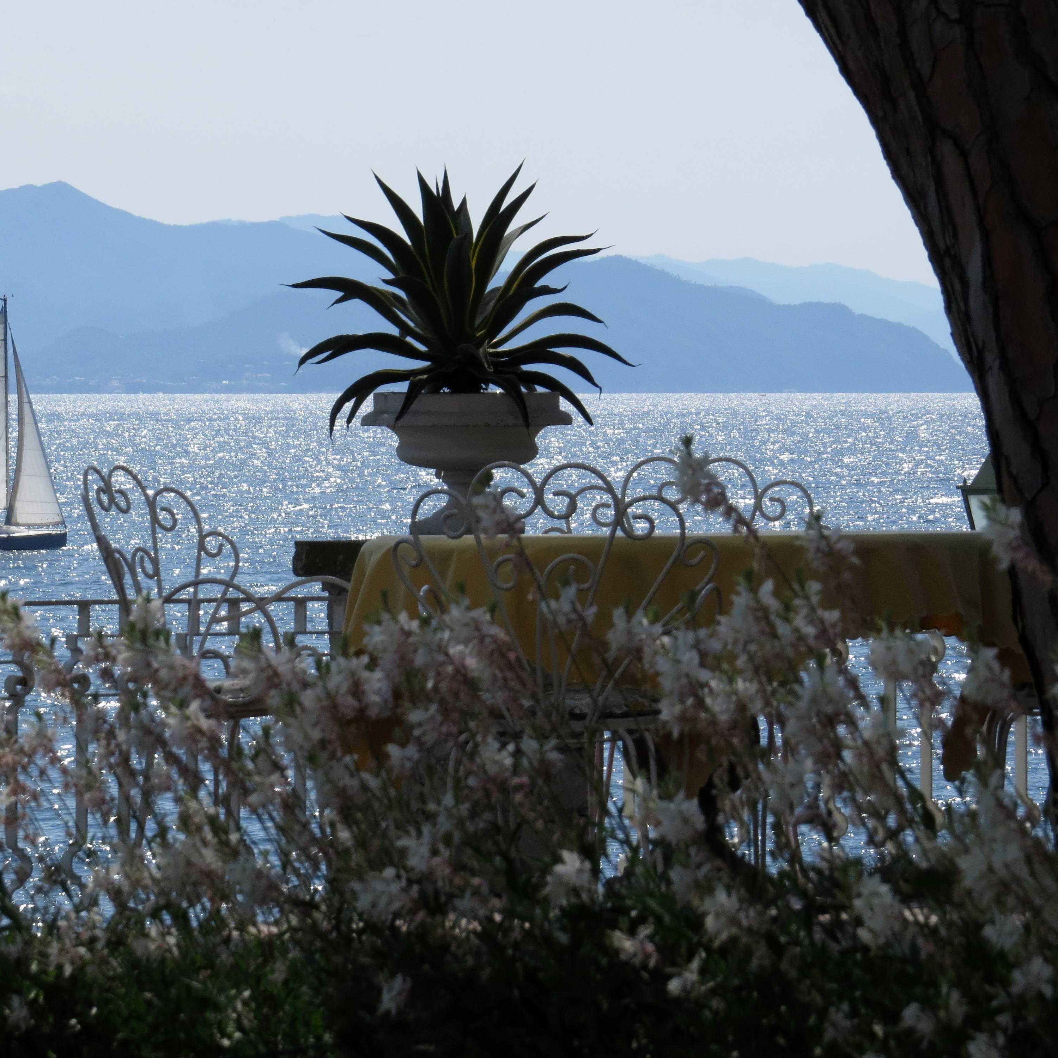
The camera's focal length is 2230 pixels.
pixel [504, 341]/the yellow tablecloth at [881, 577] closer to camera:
yellow tablecloth at [881, 577]
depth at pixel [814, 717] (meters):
3.3
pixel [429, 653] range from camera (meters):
3.4
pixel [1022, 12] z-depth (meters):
3.6
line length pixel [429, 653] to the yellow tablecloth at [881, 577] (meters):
1.8
